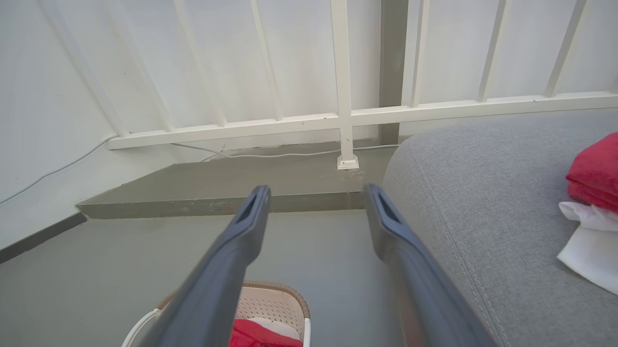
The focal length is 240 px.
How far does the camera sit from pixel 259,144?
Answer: 1053 mm
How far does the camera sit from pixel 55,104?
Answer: 684 mm
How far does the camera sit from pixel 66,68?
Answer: 669 mm
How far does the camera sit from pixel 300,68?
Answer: 856 mm
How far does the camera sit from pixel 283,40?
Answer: 807 mm
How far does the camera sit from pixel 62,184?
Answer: 776 mm
